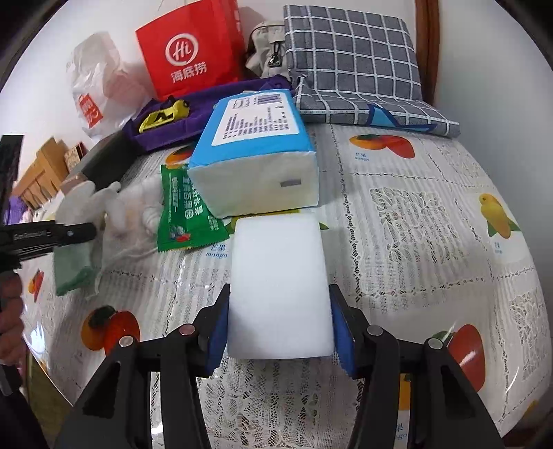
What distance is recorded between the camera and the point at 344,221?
0.157 meters

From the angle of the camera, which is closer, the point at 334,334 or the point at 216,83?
the point at 334,334

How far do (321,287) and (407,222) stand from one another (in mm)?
100

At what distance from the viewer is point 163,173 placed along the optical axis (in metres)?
0.194

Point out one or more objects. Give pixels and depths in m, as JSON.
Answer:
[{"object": "desk", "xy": [432, 214], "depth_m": 0.152}, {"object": "white foam block", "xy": [278, 287], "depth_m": 0.105}, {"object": "tissue pack", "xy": [256, 152], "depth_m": 0.128}]

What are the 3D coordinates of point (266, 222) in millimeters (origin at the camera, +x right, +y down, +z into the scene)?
(-8, -8, 129)

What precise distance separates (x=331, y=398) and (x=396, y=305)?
2.66 inches

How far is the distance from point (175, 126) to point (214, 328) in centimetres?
28.7

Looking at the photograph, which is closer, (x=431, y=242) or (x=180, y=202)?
(x=431, y=242)

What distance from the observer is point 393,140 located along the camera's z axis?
0.739 ft

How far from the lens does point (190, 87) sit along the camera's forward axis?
1.256ft

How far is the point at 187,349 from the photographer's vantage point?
0.206 feet

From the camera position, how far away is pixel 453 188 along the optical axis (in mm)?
169

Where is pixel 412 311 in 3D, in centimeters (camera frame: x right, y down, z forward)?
(8.2, 4.8, 10.8)

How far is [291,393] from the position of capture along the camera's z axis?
90 millimetres

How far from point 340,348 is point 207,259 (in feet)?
0.361

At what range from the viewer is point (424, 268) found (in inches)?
4.87

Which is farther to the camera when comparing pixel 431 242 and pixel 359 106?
pixel 359 106
